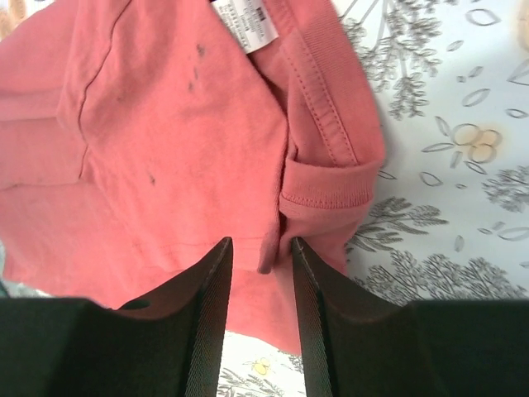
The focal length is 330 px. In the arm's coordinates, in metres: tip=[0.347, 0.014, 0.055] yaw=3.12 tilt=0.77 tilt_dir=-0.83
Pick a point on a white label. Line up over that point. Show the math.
White label: at (246, 18)
Spot straight below the gripper: (280, 231)
Error right in the image ≈ -0.022 m
Error up in the image ≈ 0.097 m
Image right, in the arm's axes = (cos(yaw), sin(yaw)) = (cos(3.12), sin(3.12)) = (-1.000, 0.022)
Image up, in the arm's axes = (-sin(yaw), cos(yaw)) = (-0.022, -1.000)
Move = error right × image right + error up × image up = -0.022 × (-1.000, 0.022) + 0.097 × (-0.022, -1.000) = (0.020, -0.097) m
New position = tip + move = (0.347, 0.014) + (0.020, -0.097) = (0.367, -0.083) m
Length of the move = √(0.020² + (-0.097)²) = 0.099 m
Lined up to begin with (within 0.02 m)? 0.099 ≥ 0.02, so no
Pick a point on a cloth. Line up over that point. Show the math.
Cloth: at (157, 142)
Spot straight below the gripper: (280, 231)
Error right in the image ≈ -0.107 m
Error up in the image ≈ 0.033 m
Image right, in the arm's axes = (cos(yaw), sin(yaw)) = (cos(3.12), sin(3.12)) = (-1.000, 0.022)
Image up, in the arm's axes = (-sin(yaw), cos(yaw)) = (-0.022, -1.000)
Move = error right × image right + error up × image up = -0.107 × (-1.000, 0.022) + 0.033 × (-0.022, -1.000) = (0.106, -0.035) m
New position = tip + move = (0.347, 0.014) + (0.106, -0.035) = (0.453, -0.021) m
Length of the move = √(0.106² + (-0.035)²) = 0.112 m
Lined up to begin with (within 0.02 m)? 0.112 ≥ 0.02, so no
